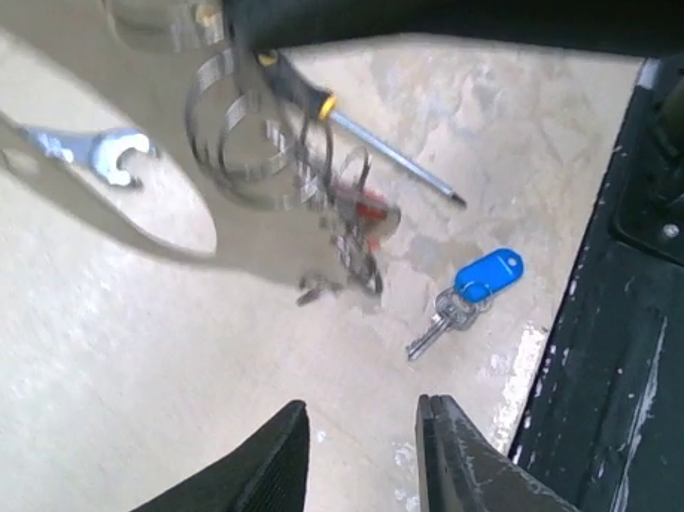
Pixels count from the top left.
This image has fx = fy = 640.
Input: Need depth of the surface at column 572, row 23 from the camera.
Output: 4.2 inches
Input: Need depth of the surface at column 108, row 304 from the camera.
Output: 13.6 inches
Input: Need depth of the surface at column 35, row 466 from the camera.
Output: 12.2 inches
Input: Need depth of the surface at column 240, row 146 from the camera.
Output: 5.1 inches
Input: Need depth of the surface at column 494, row 298 from the camera.
Output: 14.6 inches
Input: Need depth of the surface at column 40, row 362 from the camera.
Output: 13.0 inches
Input: Give an estimate of the distance between the surface at column 572, row 23 and the surface at column 240, row 146.
Output: 2.6 inches
